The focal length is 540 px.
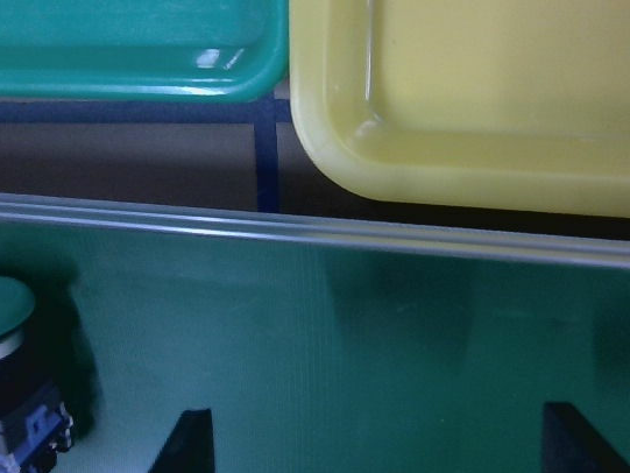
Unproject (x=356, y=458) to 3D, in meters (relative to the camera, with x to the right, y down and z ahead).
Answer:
(0.014, 0.075, 0.185)

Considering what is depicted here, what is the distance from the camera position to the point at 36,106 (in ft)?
0.843

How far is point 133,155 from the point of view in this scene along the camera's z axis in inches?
9.95

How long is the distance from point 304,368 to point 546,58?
0.464 feet

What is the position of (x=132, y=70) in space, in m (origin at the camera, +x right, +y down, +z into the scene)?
(-0.073, -0.066, 0.217)

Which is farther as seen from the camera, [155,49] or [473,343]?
[155,49]

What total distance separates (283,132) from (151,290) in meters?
0.088

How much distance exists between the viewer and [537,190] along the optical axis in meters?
0.182

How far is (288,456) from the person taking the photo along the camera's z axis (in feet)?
0.630

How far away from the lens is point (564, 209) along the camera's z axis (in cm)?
18.3

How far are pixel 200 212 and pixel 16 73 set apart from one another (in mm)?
107

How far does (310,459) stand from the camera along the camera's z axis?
19.0cm

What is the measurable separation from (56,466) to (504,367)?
0.180 m

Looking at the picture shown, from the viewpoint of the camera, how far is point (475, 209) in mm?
199

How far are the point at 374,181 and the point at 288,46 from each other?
0.057 meters

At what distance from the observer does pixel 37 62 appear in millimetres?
232

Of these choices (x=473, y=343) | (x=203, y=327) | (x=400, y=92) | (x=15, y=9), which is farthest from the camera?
(x=15, y=9)

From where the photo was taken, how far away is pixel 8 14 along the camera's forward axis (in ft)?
0.799

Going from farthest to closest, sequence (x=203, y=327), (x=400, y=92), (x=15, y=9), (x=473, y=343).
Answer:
(x=15, y=9)
(x=400, y=92)
(x=203, y=327)
(x=473, y=343)

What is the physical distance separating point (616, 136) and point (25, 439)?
0.240 meters

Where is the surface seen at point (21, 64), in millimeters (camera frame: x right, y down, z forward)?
(-124, -73, 232)

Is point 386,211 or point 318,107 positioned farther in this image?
point 386,211

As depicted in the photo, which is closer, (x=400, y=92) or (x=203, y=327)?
(x=203, y=327)
